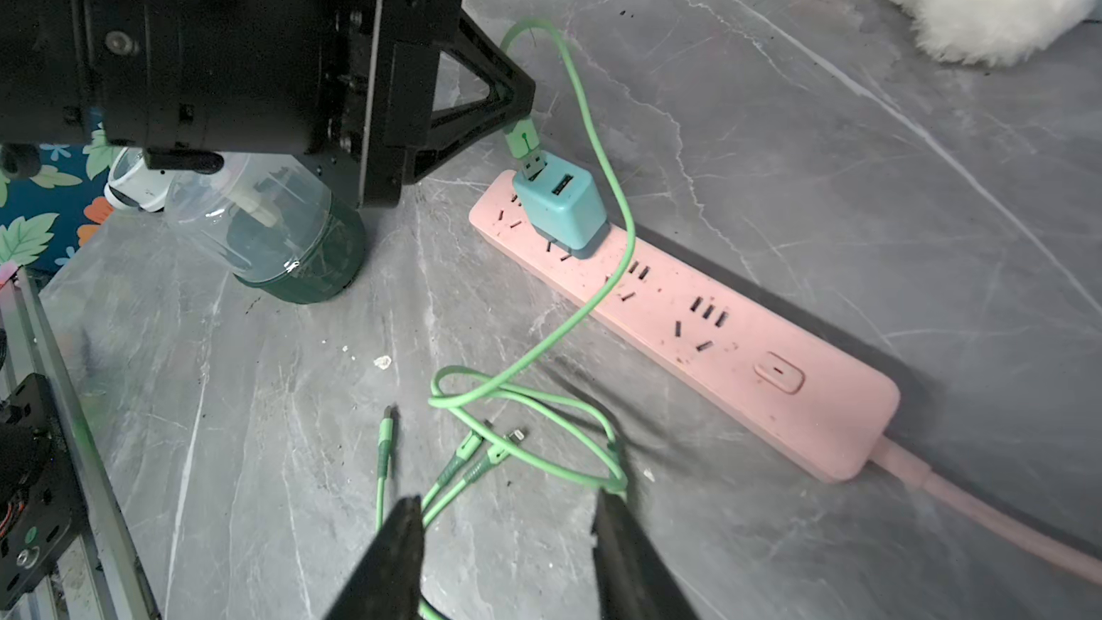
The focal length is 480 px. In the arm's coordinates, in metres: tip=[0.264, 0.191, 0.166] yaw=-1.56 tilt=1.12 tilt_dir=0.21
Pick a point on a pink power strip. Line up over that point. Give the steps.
Pink power strip: pixel (749, 350)
Spot straight below the gripper: (628, 573)
Error right in the picture: about 0.069 m
Error up in the picture: about 0.073 m
Picture right, in the arm's axes = (cos(yaw), sin(yaw)) = (cos(-1.56), sin(-1.56)) = (0.011, -1.000)
Picture up, in the arm's axes = (-sin(yaw), cos(yaw)) = (1.000, 0.011)
Move = error right * picture right + error up * picture up = 0.069 * (0.011, -1.000) + 0.073 * (1.000, 0.011) = (0.074, -0.068) m
New position = tip + move = (0.264, 0.191) + (0.074, -0.068) = (0.338, 0.123) m
Distance to move = sqrt(0.074^2 + (-0.068)^2) = 0.100 m
Lined up to begin with (within 0.02 m)? 0.100 >= 0.02, so no
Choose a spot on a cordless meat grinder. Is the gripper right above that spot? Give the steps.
Cordless meat grinder: pixel (284, 233)
Spot straight below the gripper: (628, 573)
Error right in the picture: about -0.175 m
Error up in the picture: about 0.169 m
Picture right, in the arm's axes = (cos(yaw), sin(yaw)) = (cos(-1.56), sin(-1.56)) = (0.011, -1.000)
Picture up, in the arm's axes = (-sin(yaw), cos(yaw)) = (1.000, 0.011)
Move = error right * picture right + error up * picture up = -0.175 * (0.011, -1.000) + 0.169 * (1.000, 0.011) = (0.167, 0.177) m
New position = tip + move = (0.264, 0.191) + (0.167, 0.177) = (0.431, 0.368) m
Distance to move = sqrt(0.167^2 + 0.177^2) = 0.243 m
Lined up (within 0.02 m)? 0.243 >= 0.02, so no
